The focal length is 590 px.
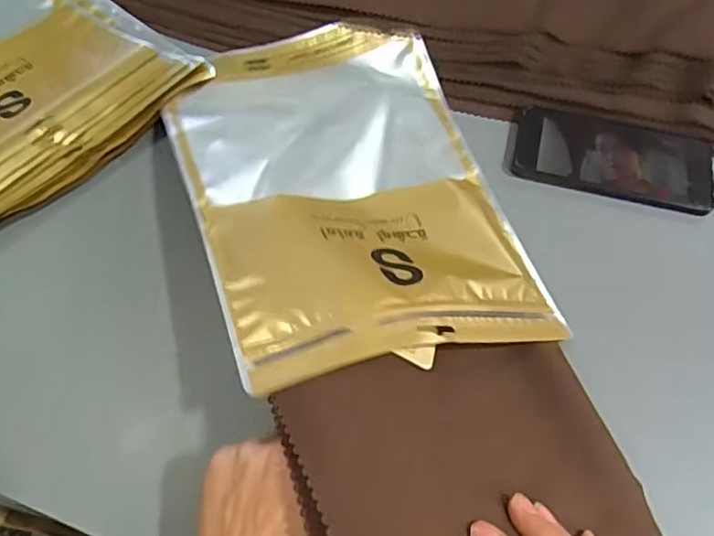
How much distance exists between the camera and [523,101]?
527mm

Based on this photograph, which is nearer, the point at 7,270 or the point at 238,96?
the point at 7,270

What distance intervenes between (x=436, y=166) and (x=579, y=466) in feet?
0.842

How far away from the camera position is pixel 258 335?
13.77 inches

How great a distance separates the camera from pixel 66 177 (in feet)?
1.604

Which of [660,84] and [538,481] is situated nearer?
[538,481]

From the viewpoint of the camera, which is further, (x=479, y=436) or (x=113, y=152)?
(x=113, y=152)

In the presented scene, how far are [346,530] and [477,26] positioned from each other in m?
0.462

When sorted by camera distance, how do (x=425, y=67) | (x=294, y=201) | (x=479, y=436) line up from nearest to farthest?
(x=479, y=436) < (x=294, y=201) < (x=425, y=67)

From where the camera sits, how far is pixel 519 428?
14.04 inches

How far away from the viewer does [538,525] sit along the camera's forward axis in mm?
305

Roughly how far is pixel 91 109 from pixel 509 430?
0.428 metres

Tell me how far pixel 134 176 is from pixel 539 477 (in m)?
0.389

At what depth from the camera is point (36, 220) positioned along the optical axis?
477 millimetres

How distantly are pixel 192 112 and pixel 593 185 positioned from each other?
1.129ft

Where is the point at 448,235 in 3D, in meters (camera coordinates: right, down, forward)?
(0.070, -0.025, 0.450)

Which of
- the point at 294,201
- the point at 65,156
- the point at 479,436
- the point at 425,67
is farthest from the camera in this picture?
the point at 425,67

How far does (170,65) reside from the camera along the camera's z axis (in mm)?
525

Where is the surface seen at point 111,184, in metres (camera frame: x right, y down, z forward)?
(-0.207, -0.070, 0.492)

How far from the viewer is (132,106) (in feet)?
1.679

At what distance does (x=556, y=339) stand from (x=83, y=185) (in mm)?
396

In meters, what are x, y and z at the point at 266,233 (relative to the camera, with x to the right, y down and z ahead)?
(-0.062, -0.024, 0.403)

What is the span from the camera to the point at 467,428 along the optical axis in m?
0.341
